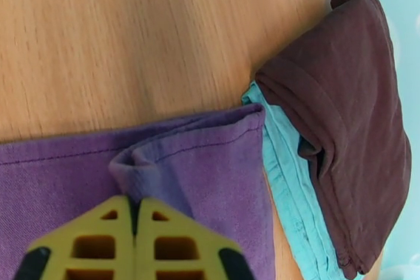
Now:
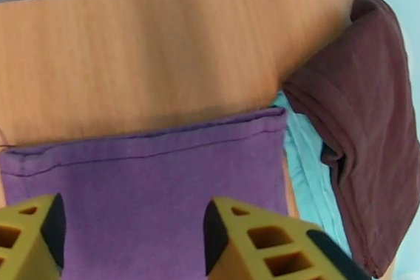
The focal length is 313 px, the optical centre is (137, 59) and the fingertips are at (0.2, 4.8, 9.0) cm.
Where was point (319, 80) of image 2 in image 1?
[294, 70]
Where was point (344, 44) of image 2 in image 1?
[323, 32]
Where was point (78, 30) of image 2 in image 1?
[35, 21]
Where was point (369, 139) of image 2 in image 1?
[350, 132]
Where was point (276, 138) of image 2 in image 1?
[258, 135]
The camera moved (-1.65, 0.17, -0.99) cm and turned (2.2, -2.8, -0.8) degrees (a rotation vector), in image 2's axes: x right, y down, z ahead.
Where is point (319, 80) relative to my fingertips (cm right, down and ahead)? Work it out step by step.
Match in image 1: (294, 70)
Lens distortion: small
Without the rotation = (294, 70) rotated by (-2.2, 2.8, 0.8) degrees = (314, 85)
Parallax in x = 314 − 319 = -5 px, too small to triangulate
Estimated depth ≈ 22.3 cm
Right of the camera ≈ 15.0 cm
Down from the camera ≈ 1.7 cm
From the fingertips = (right, down, depth) − fingertips = (15.0, 1.7, 22.3) − (0.2, 4.8, 9.0) = (14.8, -3.1, 13.3) cm
Between the fingers? no
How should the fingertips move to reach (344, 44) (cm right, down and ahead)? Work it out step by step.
Match in image 1: (323, 32)
Lens distortion: small
Without the rotation = (323, 32) rotated by (-2.2, 2.8, 0.8) degrees = (344, 46)
Parallax in y = 46 − 44 = 2 px, too small to triangulate
Estimated depth ≈ 24.0 cm
Right of the camera ≈ 19.4 cm
Down from the camera ≈ -1.5 cm
From the fingertips = (right, down, depth) − fingertips = (19.4, -1.5, 24.0) − (0.2, 4.8, 9.0) = (19.2, -6.3, 15.0) cm
Between the fingers? no
